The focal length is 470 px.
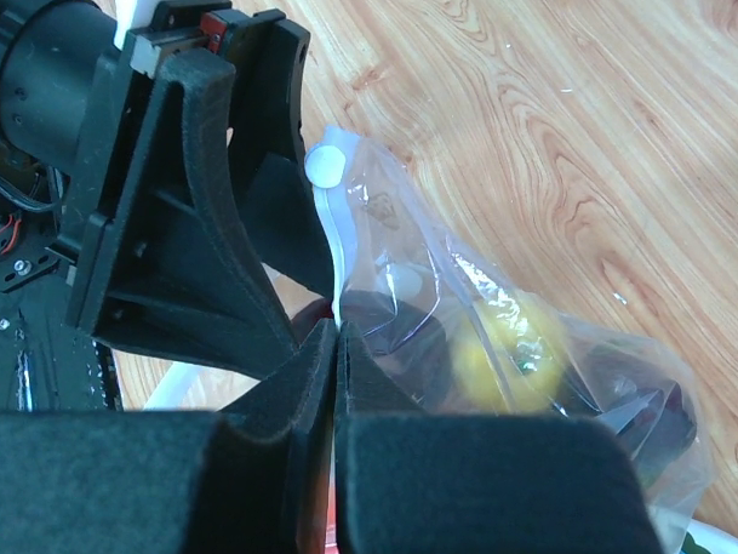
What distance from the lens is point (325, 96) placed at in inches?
16.10

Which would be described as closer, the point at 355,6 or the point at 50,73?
the point at 50,73

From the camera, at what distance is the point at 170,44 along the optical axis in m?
0.123

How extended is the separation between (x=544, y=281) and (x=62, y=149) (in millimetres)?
278

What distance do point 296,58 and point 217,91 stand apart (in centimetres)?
7.8

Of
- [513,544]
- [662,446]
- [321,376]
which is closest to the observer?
[513,544]

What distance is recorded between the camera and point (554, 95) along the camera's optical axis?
1.184 ft

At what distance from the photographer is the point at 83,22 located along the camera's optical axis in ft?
0.483

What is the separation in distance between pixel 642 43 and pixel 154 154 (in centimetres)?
38.5

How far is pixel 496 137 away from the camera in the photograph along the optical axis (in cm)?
36.0

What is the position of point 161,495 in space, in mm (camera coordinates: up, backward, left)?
(-14, -30, 13)

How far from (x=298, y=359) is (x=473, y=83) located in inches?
13.34

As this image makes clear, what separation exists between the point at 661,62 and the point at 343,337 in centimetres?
36.2

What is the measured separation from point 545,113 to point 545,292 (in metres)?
0.142

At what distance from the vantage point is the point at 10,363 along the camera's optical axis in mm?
387

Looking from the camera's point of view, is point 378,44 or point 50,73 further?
point 378,44

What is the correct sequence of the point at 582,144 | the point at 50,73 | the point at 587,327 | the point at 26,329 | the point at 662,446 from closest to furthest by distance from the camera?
the point at 50,73, the point at 662,446, the point at 587,327, the point at 582,144, the point at 26,329

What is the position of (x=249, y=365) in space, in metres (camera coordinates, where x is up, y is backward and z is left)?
(-0.033, -0.177, 0.045)

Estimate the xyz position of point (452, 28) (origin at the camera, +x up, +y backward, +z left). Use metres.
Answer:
(0.214, -0.403, -0.072)

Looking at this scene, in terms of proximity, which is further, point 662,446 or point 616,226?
point 616,226

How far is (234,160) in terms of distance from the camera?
0.205m

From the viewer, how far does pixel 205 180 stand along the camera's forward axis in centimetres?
12.5

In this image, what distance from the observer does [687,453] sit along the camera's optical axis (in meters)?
0.266
